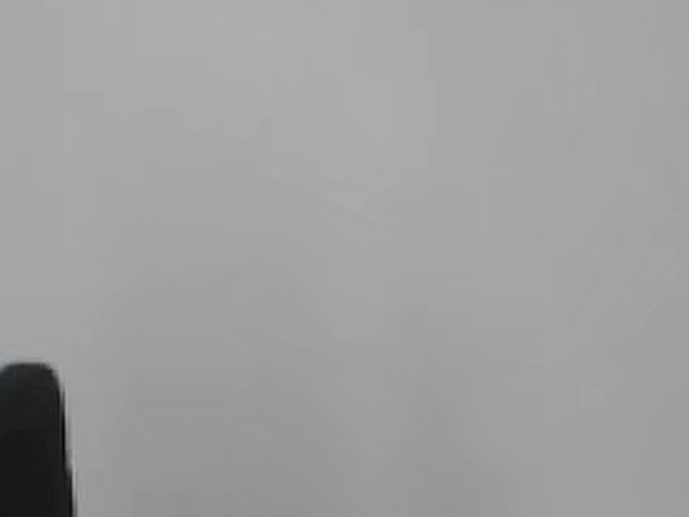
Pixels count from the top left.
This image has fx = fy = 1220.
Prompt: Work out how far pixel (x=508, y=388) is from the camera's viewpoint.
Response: Roughly 0.433 m.

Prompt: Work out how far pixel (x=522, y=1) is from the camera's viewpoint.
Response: Roughly 0.555 m.

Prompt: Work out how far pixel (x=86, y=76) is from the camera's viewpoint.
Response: Roughly 0.551 m.

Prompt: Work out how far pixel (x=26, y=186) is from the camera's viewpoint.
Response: Roughly 0.512 m.

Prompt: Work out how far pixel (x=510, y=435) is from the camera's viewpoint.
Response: Roughly 0.422 m.

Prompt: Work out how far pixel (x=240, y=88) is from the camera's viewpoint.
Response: Roughly 0.537 m.

